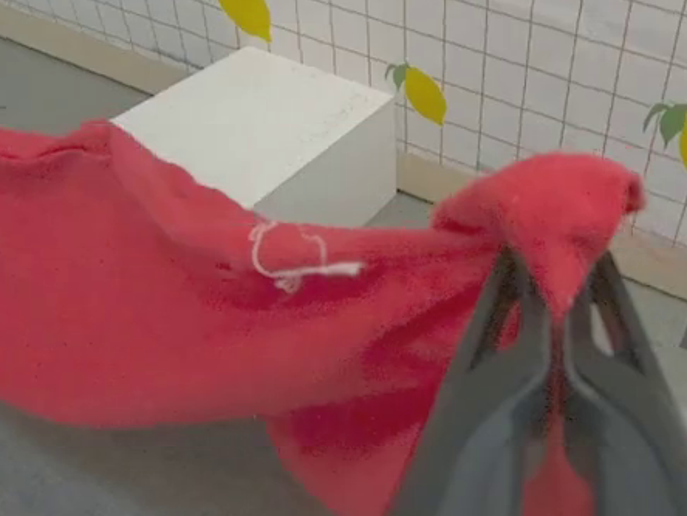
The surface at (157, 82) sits 44.8 inches from the camera.
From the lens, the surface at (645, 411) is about 2.8 inches away.
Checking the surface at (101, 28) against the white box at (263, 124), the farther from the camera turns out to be the surface at (101, 28).
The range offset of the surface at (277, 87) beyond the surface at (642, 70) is 9.5 inches.
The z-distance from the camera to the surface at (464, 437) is 2.8 inches.
